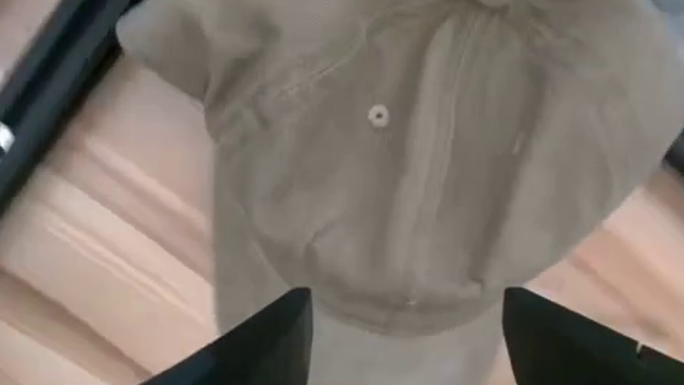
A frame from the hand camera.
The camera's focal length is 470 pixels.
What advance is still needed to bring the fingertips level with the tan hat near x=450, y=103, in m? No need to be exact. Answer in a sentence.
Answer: The approach-axis offset between the TCP and the tan hat near x=450, y=103 is 0.07 m.
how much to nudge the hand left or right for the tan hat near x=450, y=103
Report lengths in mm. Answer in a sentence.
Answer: The side offset from the fingertips to the tan hat near x=450, y=103 works out to 18 mm to the right.
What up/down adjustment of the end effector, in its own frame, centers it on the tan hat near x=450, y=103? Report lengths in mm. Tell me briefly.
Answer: The gripper should go 41 mm up.
